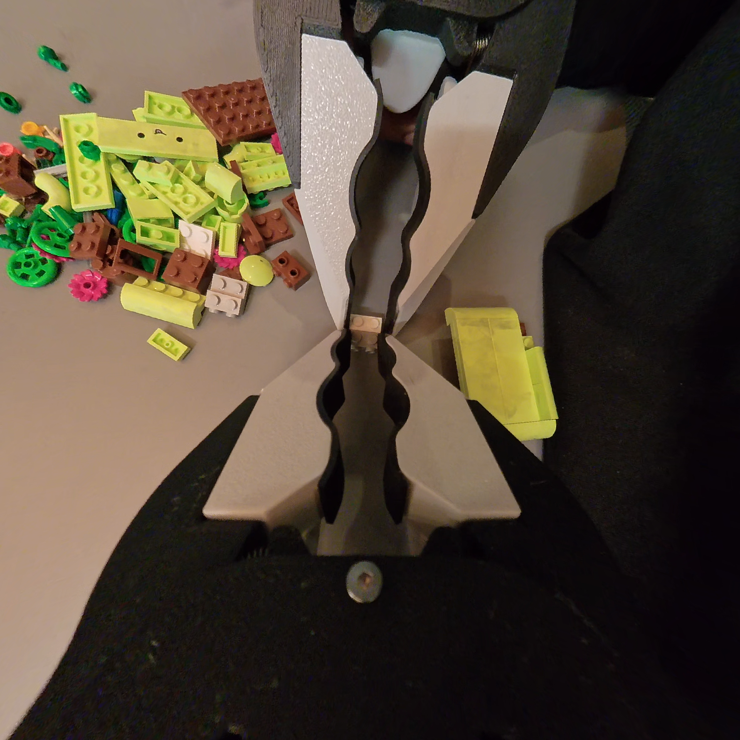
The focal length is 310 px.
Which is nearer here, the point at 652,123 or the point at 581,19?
the point at 652,123

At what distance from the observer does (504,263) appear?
7.02 inches

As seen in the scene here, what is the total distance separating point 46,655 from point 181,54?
11.40 inches

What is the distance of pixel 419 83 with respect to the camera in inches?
4.56

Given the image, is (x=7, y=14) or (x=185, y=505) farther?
(x=7, y=14)

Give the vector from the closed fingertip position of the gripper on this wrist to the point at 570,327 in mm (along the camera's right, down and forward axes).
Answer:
(103, -7, 7)

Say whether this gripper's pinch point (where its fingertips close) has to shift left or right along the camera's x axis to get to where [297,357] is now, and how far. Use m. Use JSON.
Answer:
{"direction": "left", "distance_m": 0.036}

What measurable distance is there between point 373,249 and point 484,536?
0.15 m

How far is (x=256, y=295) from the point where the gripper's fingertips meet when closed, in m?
0.06

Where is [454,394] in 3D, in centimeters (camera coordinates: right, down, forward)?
(2.7, 0.8, 9.8)

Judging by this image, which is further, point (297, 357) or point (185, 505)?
point (297, 357)

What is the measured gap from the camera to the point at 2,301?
0.14 meters

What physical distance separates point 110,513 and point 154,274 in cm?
10.6

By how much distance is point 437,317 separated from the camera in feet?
0.55

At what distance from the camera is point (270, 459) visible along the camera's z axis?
0.248 feet

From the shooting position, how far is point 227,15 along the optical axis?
18.0 cm

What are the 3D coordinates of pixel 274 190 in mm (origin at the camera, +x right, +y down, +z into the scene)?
(-51, -96, 166)

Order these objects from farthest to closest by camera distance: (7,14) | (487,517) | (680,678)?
(7,14)
(680,678)
(487,517)

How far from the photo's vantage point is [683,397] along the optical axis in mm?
128

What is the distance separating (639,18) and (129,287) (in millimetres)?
292

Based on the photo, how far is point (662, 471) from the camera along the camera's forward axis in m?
0.12

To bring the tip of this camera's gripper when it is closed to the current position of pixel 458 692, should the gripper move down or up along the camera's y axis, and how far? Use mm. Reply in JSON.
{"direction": "down", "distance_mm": 56}

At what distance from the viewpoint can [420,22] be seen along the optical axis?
95 mm

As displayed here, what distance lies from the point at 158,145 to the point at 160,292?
0.07 meters

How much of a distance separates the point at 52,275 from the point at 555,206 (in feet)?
0.88

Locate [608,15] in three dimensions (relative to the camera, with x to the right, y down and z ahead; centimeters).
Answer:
(12.6, -18.7, 16.4)

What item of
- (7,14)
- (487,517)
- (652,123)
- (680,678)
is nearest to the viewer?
(487,517)
